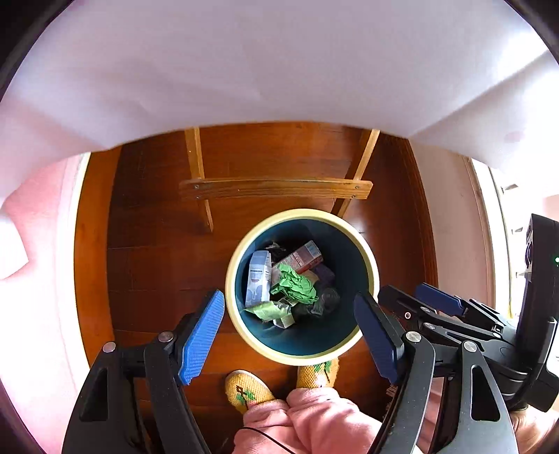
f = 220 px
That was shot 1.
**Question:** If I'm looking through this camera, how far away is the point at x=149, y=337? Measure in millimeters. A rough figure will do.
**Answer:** 491 mm

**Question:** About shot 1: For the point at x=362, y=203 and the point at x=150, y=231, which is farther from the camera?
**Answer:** The point at x=362, y=203

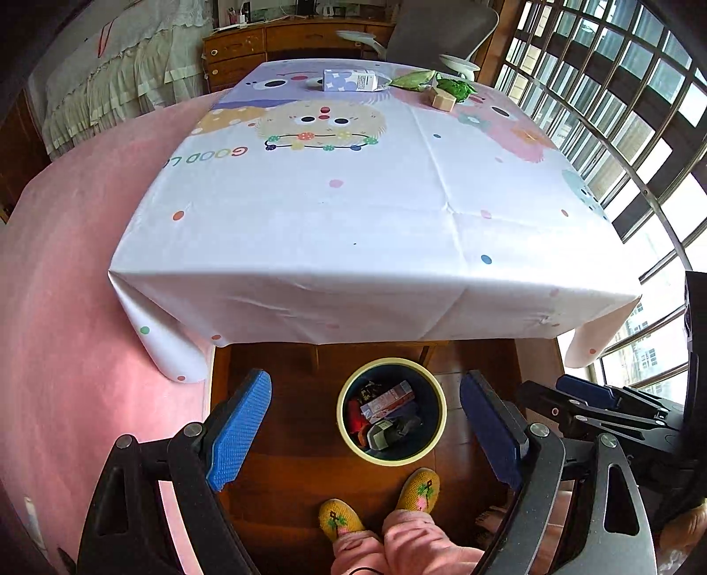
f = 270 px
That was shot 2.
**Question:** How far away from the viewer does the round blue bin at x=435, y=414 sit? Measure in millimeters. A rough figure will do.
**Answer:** 605 mm

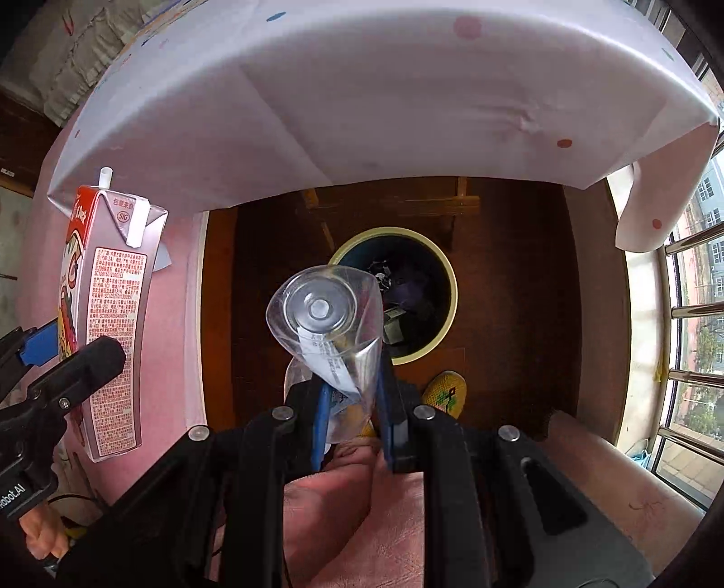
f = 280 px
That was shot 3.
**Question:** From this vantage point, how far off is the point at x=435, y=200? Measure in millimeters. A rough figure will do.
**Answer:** 529 mm

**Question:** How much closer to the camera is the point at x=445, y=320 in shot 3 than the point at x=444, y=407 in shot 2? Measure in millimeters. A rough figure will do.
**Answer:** 113 mm

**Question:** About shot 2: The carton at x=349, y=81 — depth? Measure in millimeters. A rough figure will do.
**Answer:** 341 mm

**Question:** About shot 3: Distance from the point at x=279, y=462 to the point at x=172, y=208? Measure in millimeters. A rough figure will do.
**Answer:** 253 mm

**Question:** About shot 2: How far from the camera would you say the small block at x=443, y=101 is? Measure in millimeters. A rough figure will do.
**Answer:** 341 mm

